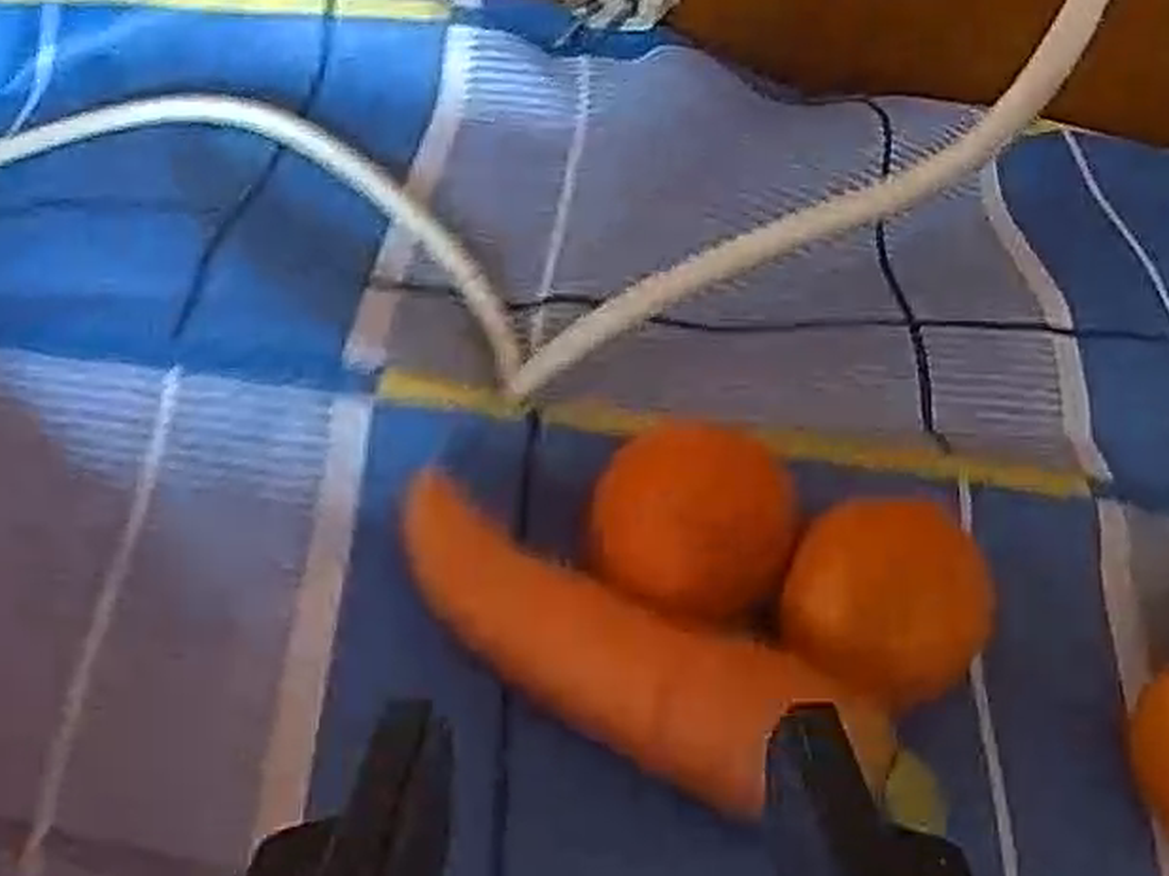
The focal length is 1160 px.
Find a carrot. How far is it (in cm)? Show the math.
Location: (692, 701)
Edges: (592, 734), (656, 612)
Apparent size = √((656 − 592)² + (734 − 612)²) = 138 px
True size ≈ 2.4 cm
Depth = focal length × true size / apparent size = 1160 × 2.4 / 138 = 20.2 cm
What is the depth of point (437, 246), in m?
0.275
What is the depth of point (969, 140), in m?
0.180
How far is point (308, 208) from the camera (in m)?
0.283
